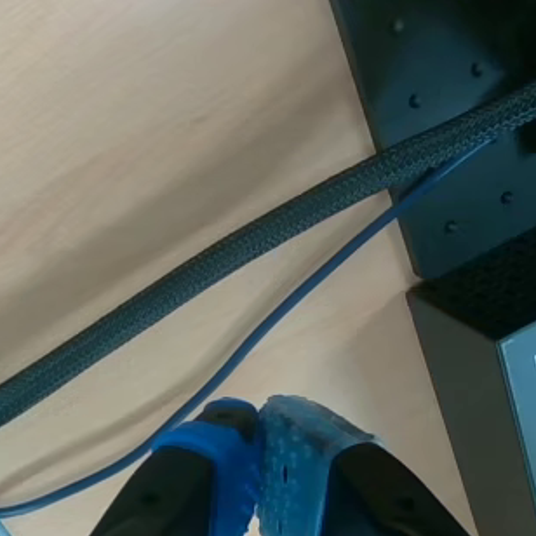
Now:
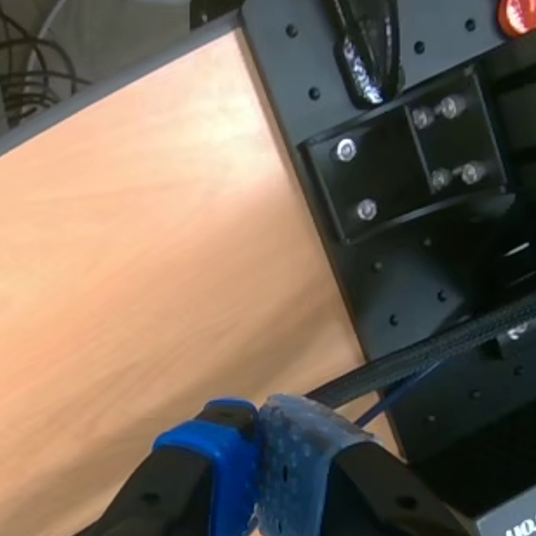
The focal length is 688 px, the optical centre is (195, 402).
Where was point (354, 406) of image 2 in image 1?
[361, 209]
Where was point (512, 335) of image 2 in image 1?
out of view
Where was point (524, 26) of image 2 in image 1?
out of view
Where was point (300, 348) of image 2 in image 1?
[297, 139]
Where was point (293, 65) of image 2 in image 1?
out of view
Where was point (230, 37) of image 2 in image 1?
out of view
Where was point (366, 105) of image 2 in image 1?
out of view
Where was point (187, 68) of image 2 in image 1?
out of view
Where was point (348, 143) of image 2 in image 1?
out of view
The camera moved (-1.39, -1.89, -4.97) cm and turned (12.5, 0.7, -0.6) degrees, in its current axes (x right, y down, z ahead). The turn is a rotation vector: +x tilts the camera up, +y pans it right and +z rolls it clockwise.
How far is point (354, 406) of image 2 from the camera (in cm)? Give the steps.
Same point in image 1: (361, 209)
Lens distortion: small
Without the rotation = (361, 209) rotated by (-12.5, -0.7, 0.6) degrees = (348, 366)
Shift in y = 366 - 406 = -40 px
Pixels from centre = 366 - 402 = -36 px
Depth = (focal length * move down - pixels from centre * move ahead) / shift = (688 * (-1.89) - (-36) * (-4.97)) / (-40) = (-1300.32 - 178.92) / (-40) = -1479.24 / (-40) = 37.0 cm
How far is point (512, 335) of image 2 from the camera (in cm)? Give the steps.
Same point in image 1: out of view, so can't triangulate
Depth ≈ 36.6 cm
